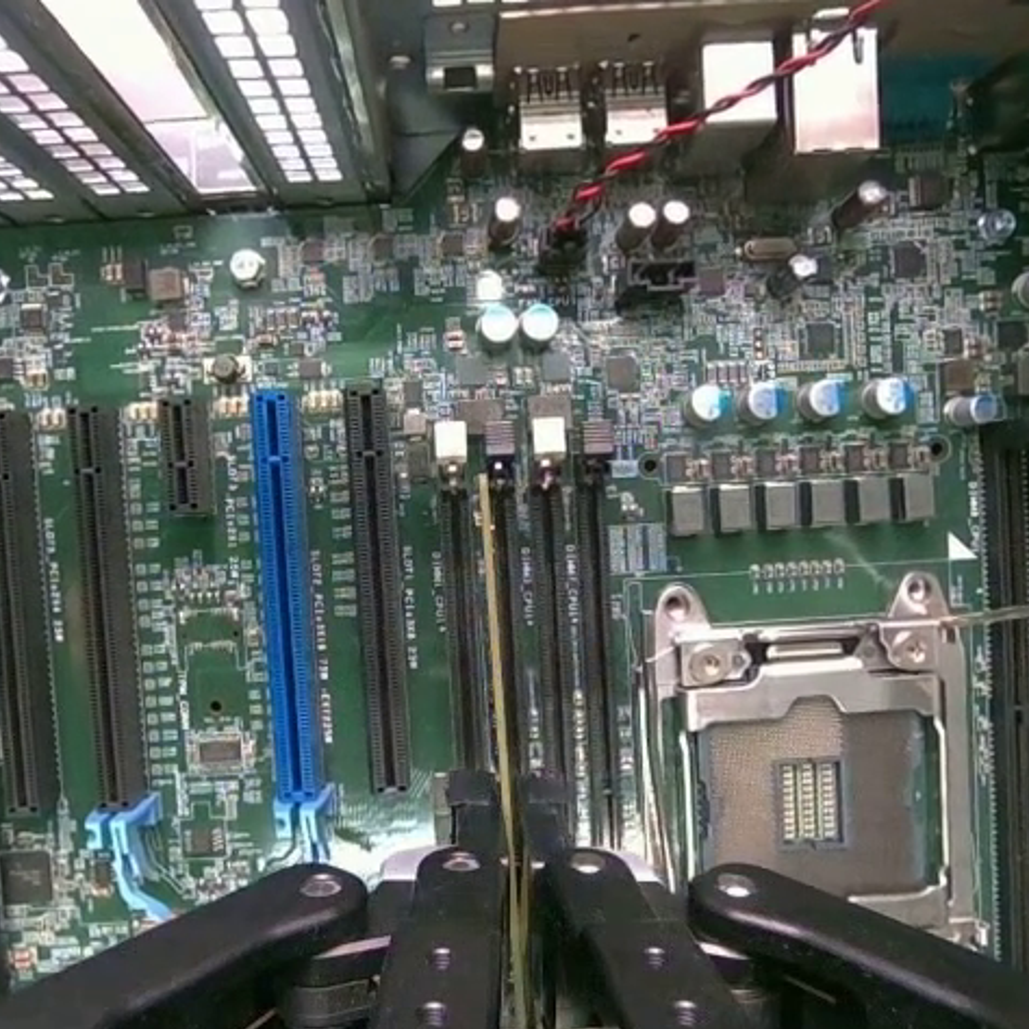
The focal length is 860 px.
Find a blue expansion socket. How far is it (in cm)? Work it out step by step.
Location: (276, 424)
Edge pixels: (275, 392), (301, 806)
Size in pixels = √((301 - 275)² + (806 - 392)²) = 415 px
True size ≈ 9.1 cm
Distance from the camera = focal length · true size / size in pixels = 860 · 9.1 / 415 = 18.9 cm
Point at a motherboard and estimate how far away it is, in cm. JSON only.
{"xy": [333, 509], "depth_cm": 19.6}
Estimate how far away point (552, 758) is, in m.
0.196
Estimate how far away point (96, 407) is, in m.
0.192
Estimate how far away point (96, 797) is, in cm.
19.8
